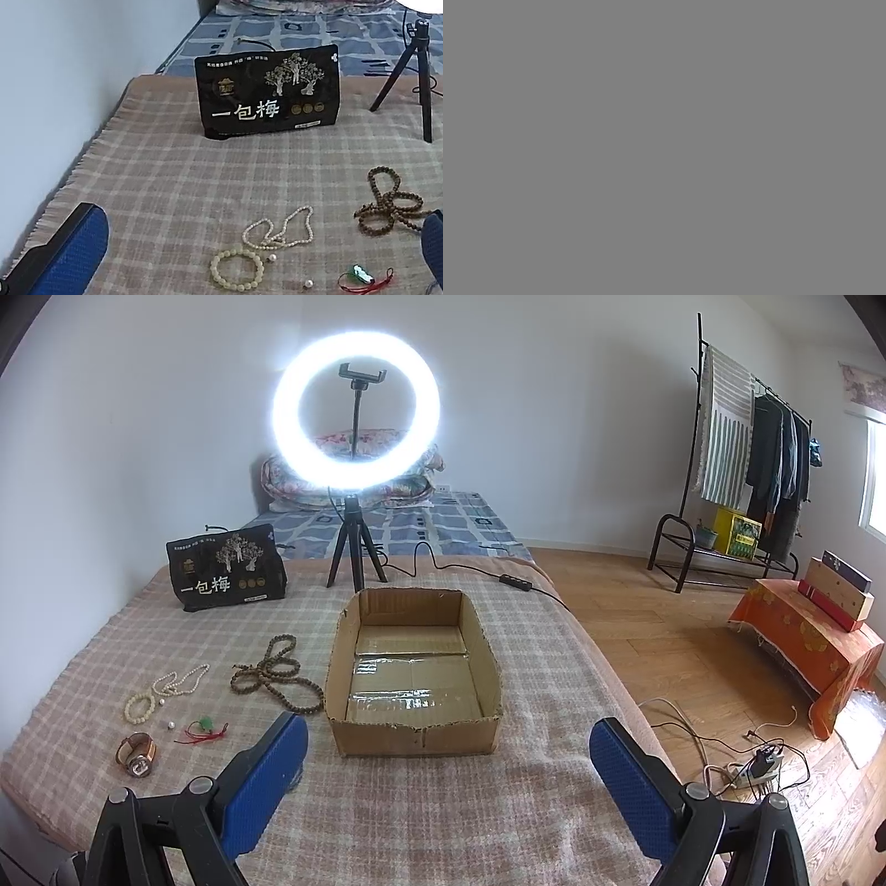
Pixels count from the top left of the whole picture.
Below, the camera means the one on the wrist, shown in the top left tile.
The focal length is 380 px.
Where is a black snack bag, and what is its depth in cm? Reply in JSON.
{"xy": [267, 100], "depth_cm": 62.9}
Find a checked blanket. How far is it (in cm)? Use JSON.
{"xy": [162, 193], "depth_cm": 51.1}
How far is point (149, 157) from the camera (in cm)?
58.9
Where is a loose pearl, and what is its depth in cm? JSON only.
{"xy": [307, 284], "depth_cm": 37.1}
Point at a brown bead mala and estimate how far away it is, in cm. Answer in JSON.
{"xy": [385, 208], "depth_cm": 45.7}
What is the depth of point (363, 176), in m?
0.534
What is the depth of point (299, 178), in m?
0.539
